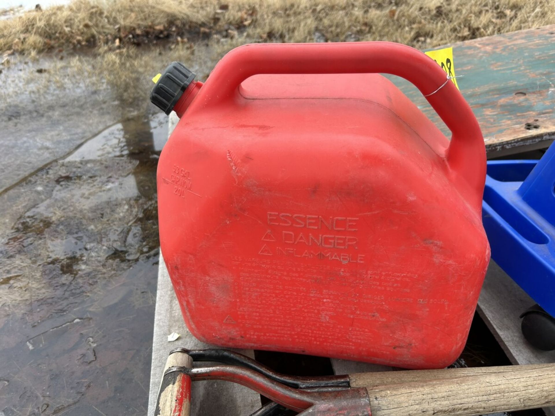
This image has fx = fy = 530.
Operator: Given the yellow tag at (444,61) and the black screw cap, return the one farther from the camera.
Robot: the yellow tag
Operator: how far away is the jerry can handle at (365,61) from the camera in this shot
No need to be exact.
Robot: ~531 mm
Operator: The red jerry can closer than 400 mm to the lens? Answer yes or no.
Robot: no
Operator: From the camera's point of view, is point (339,342) or point (148,250) farther away?
Robot: point (148,250)
